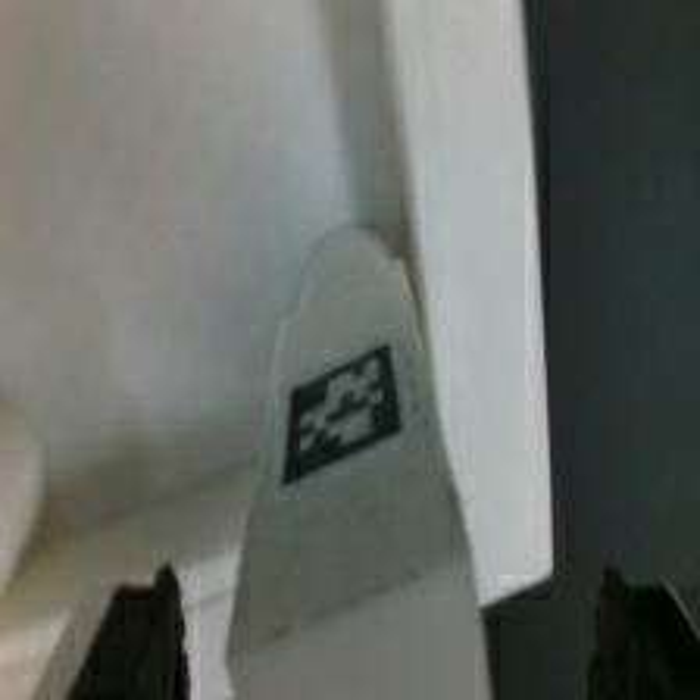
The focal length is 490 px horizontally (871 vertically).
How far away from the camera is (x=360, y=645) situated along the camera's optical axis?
0.061 meters

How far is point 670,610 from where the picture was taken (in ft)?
0.236

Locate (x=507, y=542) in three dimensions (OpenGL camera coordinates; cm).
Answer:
(4.2, -3.0, -13.5)

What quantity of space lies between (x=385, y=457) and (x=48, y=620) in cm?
11.2

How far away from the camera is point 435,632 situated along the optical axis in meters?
0.061

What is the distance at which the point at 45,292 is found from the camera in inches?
5.50

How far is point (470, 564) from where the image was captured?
60 millimetres

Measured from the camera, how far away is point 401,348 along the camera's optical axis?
0.094m

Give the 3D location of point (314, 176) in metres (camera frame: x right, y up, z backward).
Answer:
(-0.011, 0.026, -0.136)

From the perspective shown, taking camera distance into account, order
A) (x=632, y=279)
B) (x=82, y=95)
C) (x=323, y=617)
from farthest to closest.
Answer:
1. (x=632, y=279)
2. (x=82, y=95)
3. (x=323, y=617)

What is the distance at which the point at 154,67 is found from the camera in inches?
5.06

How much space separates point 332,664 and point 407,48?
7.5 cm

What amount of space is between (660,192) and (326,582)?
131 mm

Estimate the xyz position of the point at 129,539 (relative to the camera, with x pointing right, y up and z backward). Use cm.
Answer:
(-6.7, -3.3, -14.7)

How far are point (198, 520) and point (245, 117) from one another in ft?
0.217

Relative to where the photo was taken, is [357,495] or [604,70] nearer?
[357,495]

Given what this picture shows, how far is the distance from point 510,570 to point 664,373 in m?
0.067

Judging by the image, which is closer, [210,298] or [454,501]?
[454,501]

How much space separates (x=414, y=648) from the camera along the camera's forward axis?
6.1cm

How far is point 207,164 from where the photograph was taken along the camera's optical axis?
13.4 cm

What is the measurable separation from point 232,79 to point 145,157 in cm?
2.7

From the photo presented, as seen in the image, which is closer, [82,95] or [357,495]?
[357,495]

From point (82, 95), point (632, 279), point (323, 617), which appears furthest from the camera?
point (632, 279)
